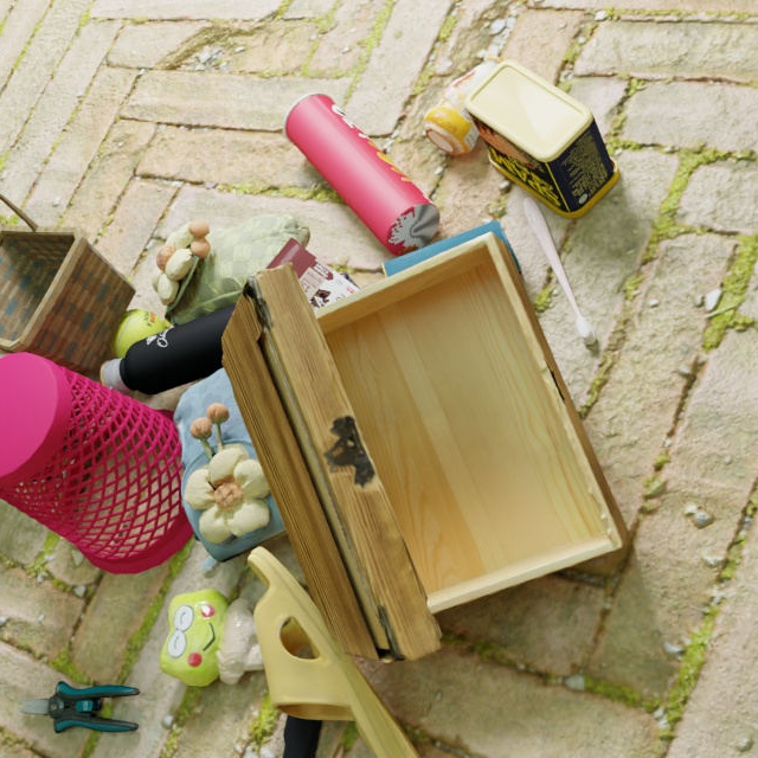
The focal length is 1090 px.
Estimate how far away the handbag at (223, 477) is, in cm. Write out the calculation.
Edges: (186, 390), (248, 551)
Physical span across the view ≈ 16.7 cm
Span in pixels = √((248 − 186)² + (551 − 390)²) = 173 px
Distance from the camera = focal length × physical span ÷ span in pixels = 1090 × 16.7 ÷ 173 = 105.2 cm
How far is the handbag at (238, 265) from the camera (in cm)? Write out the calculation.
Edges: (155, 288), (309, 228)
Physical span across the view ≈ 17.7 cm
Span in pixels = √((309 − 155)² + (288 − 228)²) = 165 px
Distance from the camera = focal length × physical span ÷ span in pixels = 1090 × 17.7 ÷ 165 = 116.9 cm
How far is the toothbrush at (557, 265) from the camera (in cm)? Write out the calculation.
Edges: (526, 197), (594, 349)
Physical span across the view ≈ 16.1 cm
Span in pixels = √((594 − 526)² + (349 − 197)²) = 167 px
Distance from the camera = focal length × physical span ÷ span in pixels = 1090 × 16.1 ÷ 167 = 105.1 cm
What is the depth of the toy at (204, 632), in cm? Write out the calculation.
Edges: (158, 659), (262, 659)
Physical span across the view ≈ 9.9 cm
Span in pixels = 262 − 158 = 104 px
Distance from the camera = focal length × physical span ÷ span in pixels = 1090 × 9.9 ÷ 104 = 103.8 cm
